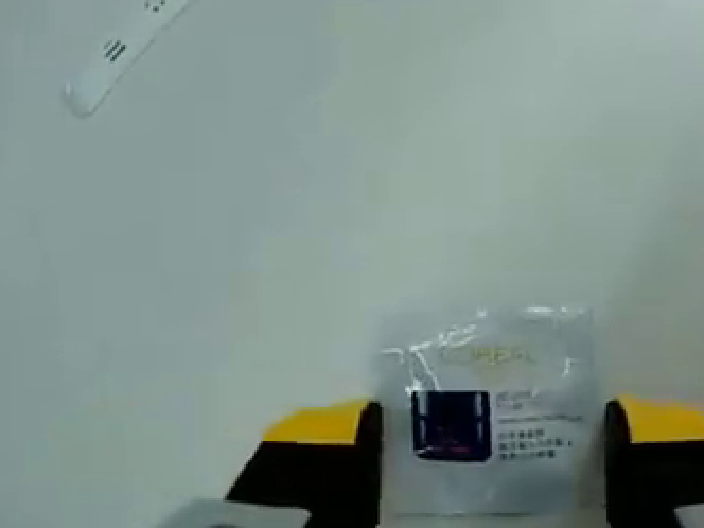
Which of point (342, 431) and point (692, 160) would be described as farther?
point (692, 160)

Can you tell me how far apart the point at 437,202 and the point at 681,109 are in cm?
10.6

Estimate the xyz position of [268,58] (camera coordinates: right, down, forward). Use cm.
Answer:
(-4.3, -9.1, 19.0)

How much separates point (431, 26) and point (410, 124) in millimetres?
52

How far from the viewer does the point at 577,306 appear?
126mm

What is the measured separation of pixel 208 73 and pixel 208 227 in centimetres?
8.2

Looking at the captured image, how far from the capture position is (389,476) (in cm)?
12.9

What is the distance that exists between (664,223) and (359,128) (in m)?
0.117

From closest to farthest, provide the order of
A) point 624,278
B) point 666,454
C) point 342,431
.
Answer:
point 666,454
point 342,431
point 624,278

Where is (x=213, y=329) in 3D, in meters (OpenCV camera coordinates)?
(-0.052, 0.025, 0.158)

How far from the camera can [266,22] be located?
0.199 m

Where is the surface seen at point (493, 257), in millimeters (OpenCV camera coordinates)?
(45, -2, 138)

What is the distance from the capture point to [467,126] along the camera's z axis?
0.503ft

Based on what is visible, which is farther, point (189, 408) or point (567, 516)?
point (189, 408)

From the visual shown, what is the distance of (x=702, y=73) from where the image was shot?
0.132 metres

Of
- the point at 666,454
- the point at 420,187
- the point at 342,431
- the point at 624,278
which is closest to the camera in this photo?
the point at 666,454

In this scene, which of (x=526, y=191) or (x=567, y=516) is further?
(x=526, y=191)

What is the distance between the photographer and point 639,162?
0.433 ft

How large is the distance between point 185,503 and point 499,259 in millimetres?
146

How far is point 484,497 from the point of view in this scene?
0.391 ft

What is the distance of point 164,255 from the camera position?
0.569 feet

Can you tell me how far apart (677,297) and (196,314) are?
169 mm

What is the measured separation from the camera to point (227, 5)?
0.213 m
